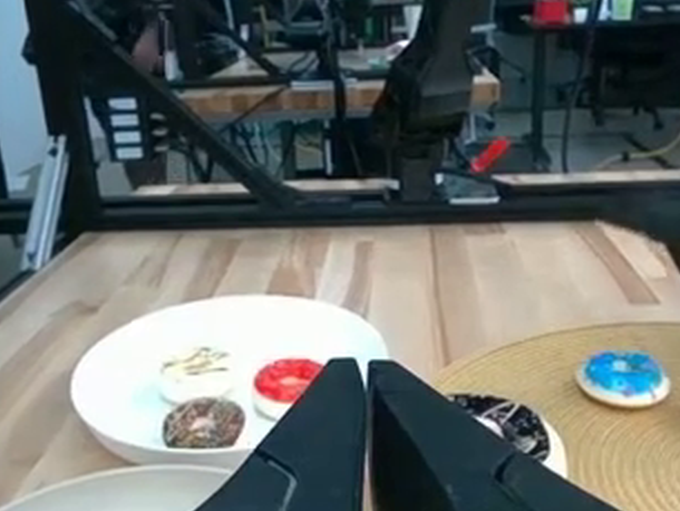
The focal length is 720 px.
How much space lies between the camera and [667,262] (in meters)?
0.631

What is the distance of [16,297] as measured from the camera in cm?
62.1

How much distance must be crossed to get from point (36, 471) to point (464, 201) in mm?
512

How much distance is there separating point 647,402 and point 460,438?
376 millimetres

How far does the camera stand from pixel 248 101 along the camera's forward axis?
70.26 inches

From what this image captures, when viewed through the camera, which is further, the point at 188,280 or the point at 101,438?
the point at 188,280

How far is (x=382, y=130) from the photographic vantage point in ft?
2.470

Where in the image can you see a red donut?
[290, 384]

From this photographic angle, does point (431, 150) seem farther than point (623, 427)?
Yes

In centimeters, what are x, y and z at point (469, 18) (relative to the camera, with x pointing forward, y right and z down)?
(66.4, 11.6, -21.2)

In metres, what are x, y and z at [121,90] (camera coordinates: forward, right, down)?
(0.784, -0.238, -0.179)

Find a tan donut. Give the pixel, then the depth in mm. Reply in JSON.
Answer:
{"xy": [192, 367], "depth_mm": 449}

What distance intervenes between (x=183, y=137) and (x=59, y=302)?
249mm

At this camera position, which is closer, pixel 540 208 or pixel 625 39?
pixel 540 208

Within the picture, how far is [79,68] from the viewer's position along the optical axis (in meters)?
0.728

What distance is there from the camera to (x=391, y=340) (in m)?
0.515

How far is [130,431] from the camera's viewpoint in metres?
0.389

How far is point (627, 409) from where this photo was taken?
41.7 cm

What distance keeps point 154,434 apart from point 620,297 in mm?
368
